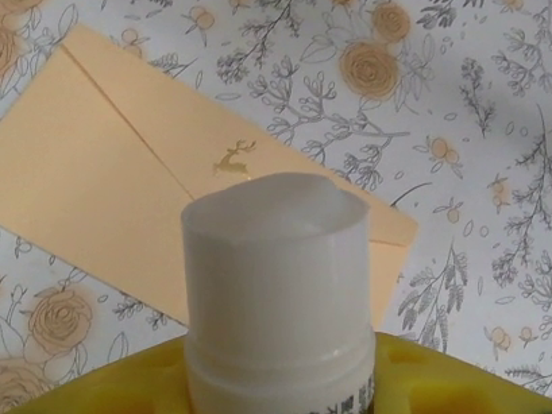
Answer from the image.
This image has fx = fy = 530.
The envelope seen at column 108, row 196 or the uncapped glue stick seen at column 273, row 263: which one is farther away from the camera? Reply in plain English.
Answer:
Between the uncapped glue stick seen at column 273, row 263 and the envelope seen at column 108, row 196, the one that lies farther from the camera is the envelope.
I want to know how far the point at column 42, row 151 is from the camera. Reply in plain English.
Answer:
The z-distance from the camera to the point at column 42, row 151 is 25.5 cm.
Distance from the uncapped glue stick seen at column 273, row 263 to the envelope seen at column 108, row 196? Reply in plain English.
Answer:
The 3D distance between the envelope seen at column 108, row 196 and the uncapped glue stick seen at column 273, row 263 comes to 21.8 cm.
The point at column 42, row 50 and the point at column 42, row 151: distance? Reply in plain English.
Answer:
In the real scene, the point at column 42, row 50 and the point at column 42, row 151 are separated by 5.5 cm, point to point.
